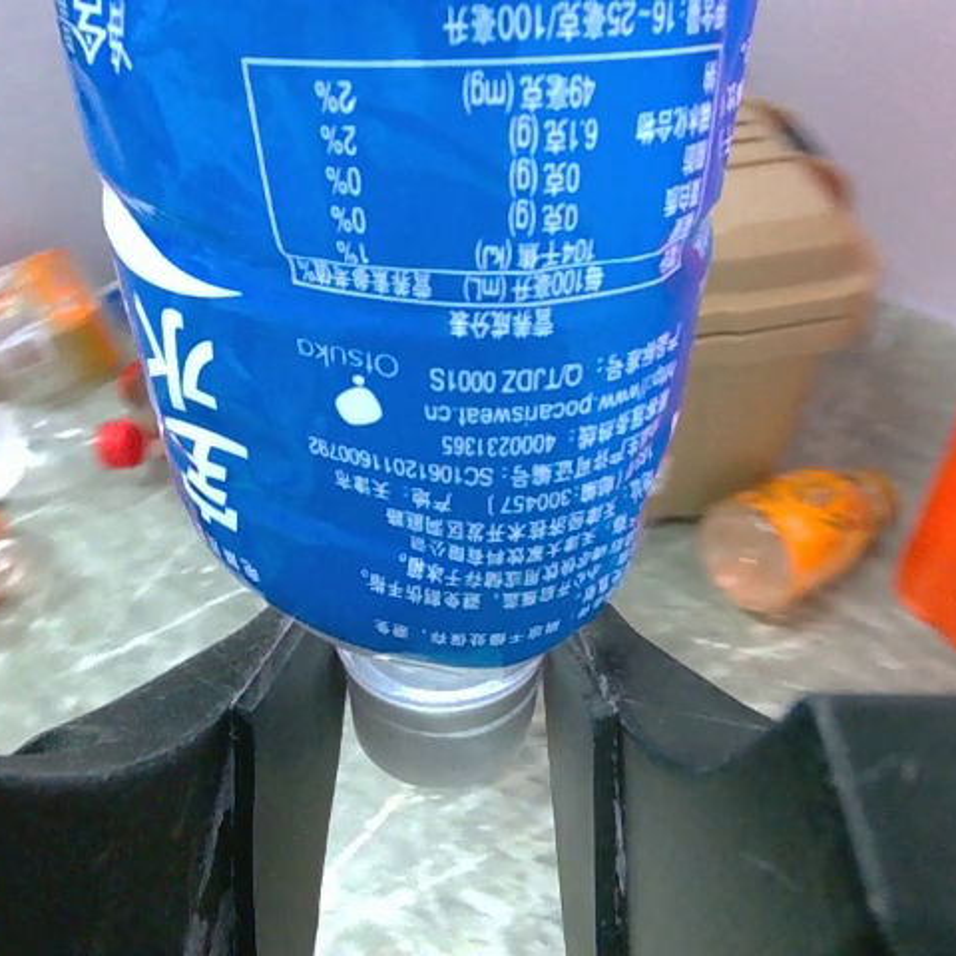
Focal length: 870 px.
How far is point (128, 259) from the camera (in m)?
0.08
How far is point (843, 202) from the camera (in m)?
0.41
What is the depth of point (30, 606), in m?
0.53
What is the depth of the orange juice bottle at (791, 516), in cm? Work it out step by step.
Physical span ≈ 6.1 cm
Edges: (769, 481), (832, 578)
Span in pixels = √((832 − 769)² + (578 − 481)²) = 116 px
Depth = focal length × physical span ÷ span in pixels = 870 × 6.1 ÷ 116 = 45.8 cm
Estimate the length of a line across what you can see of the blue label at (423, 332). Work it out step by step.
Physical span ≈ 5.3 cm
Edges: (136, 332), (692, 332)
Span in pixels = 692 − 136 = 556 px
